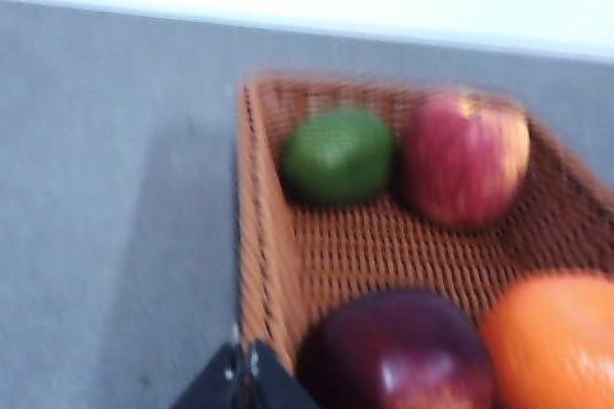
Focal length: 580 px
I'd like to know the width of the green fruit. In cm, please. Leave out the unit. 6.8
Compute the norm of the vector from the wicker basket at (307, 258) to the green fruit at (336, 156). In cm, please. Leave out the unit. 6.1
